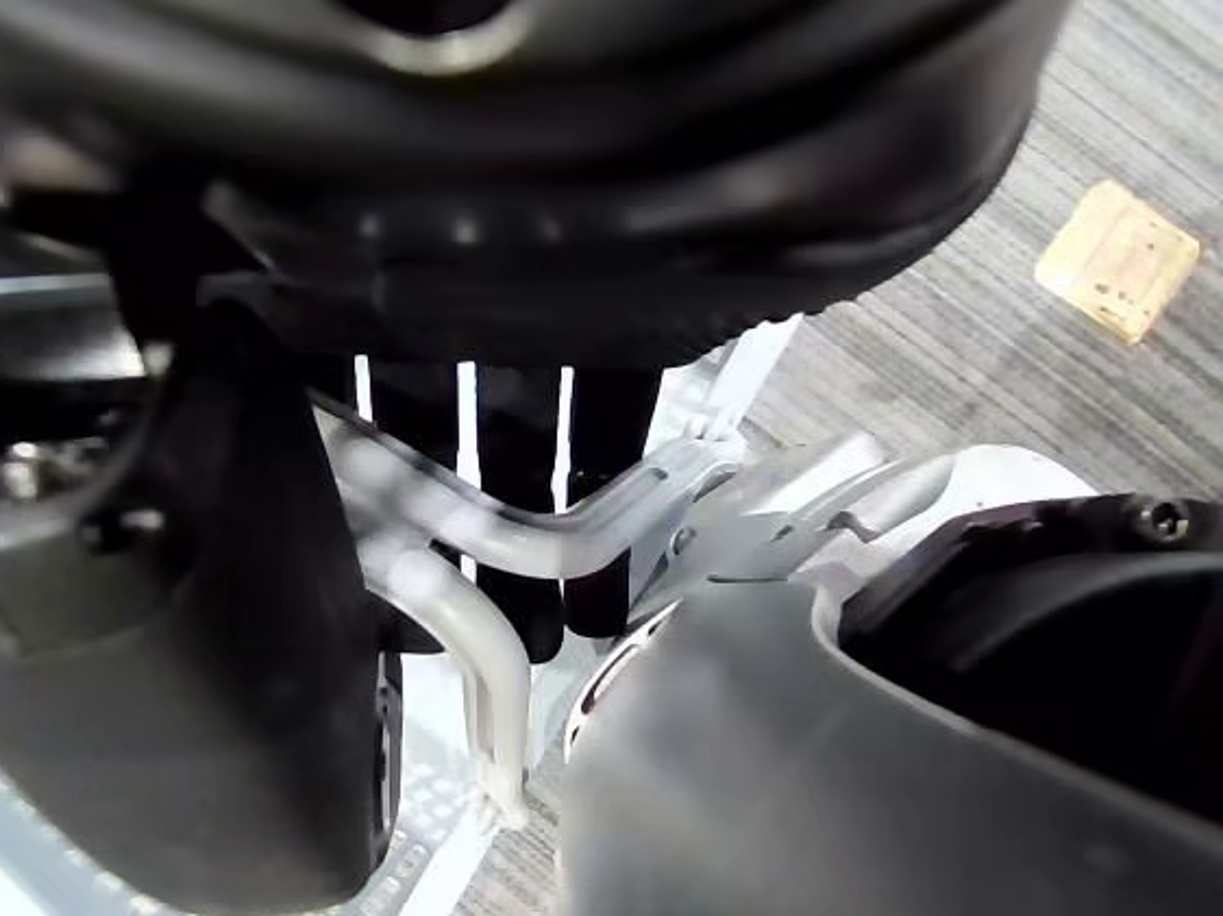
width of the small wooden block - 4.5 inches.
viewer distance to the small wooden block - 22.9 inches.
